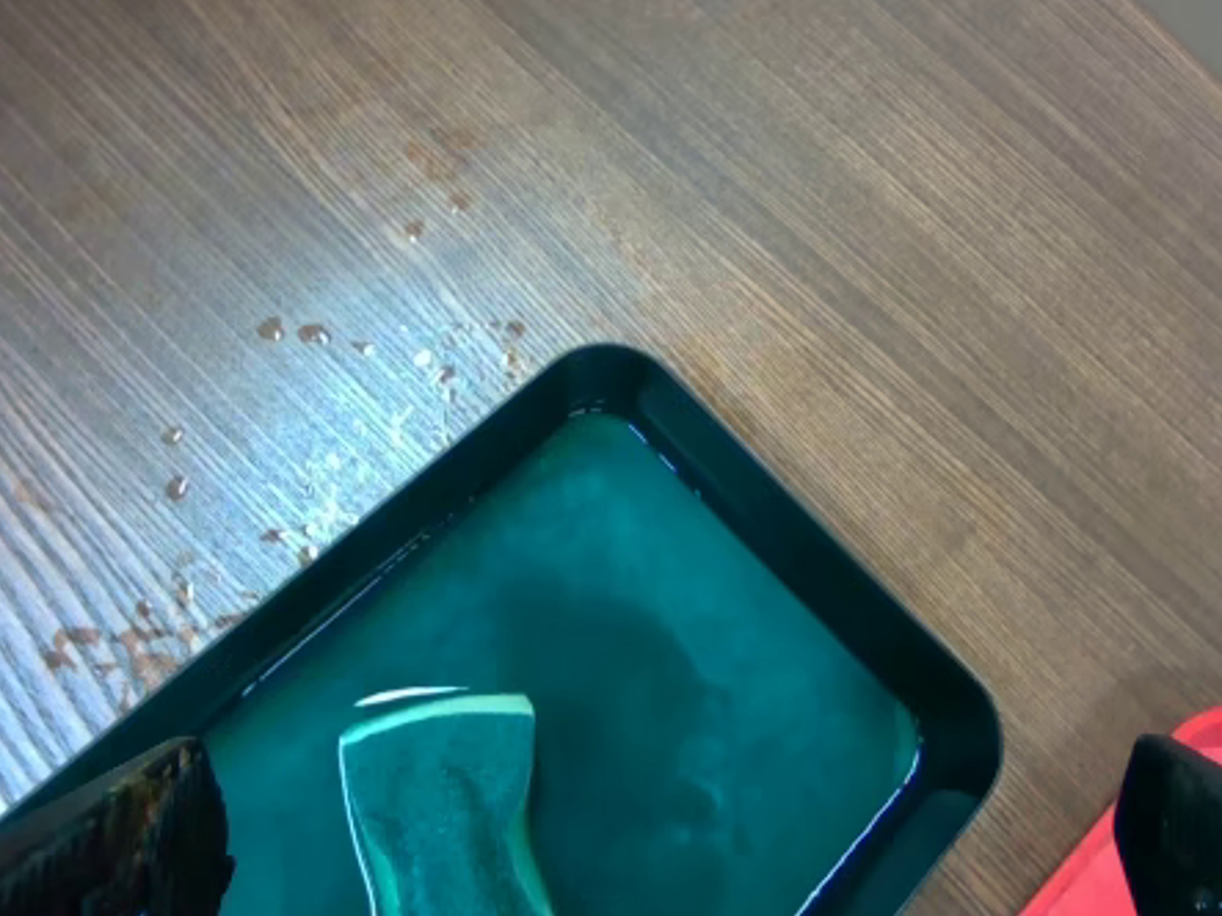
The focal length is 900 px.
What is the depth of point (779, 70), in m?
0.395
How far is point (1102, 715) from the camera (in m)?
0.328
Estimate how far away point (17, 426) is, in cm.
28.7
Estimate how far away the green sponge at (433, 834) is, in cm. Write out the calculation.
Actual span ≈ 4.8 cm
Edges: (356, 845), (525, 822)
Span in pixels = √((525 − 356)² + (845 − 822)²) = 171 px
Distance from the camera = focal length × actual span ÷ span in pixels = 900 × 4.8 ÷ 171 = 25.3 cm
